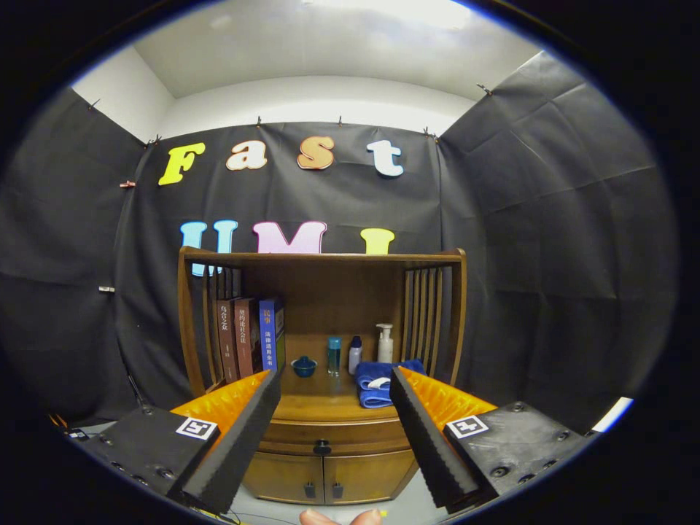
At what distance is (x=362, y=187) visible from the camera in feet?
3.740

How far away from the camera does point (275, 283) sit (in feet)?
2.355

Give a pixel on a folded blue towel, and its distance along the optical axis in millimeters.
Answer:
(378, 385), 444 millimeters

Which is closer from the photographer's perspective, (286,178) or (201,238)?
(201,238)

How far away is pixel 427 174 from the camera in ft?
3.979

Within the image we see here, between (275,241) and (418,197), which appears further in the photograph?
(418,197)

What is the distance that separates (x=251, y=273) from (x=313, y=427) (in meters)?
0.547

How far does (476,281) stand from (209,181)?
1.448 m

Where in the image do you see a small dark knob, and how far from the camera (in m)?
[321,447], 0.349 m

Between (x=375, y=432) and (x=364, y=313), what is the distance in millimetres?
428

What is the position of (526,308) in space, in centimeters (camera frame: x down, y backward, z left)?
(18.4, -68.7, -65.2)

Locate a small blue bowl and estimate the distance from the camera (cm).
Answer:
[303,366], 58.8 cm

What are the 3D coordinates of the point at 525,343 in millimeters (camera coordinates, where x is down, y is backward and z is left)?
(325, -649, -650)

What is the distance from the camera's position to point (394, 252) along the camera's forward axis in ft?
3.581

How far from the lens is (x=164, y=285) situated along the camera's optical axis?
2.978ft

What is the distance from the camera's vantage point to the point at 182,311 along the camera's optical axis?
0.352 m

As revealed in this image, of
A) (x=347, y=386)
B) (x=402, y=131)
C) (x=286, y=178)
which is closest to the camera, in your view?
(x=347, y=386)

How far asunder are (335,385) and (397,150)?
4.387 feet

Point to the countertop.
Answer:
[323, 403]

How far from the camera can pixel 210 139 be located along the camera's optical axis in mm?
1085

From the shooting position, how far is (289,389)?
51.0cm
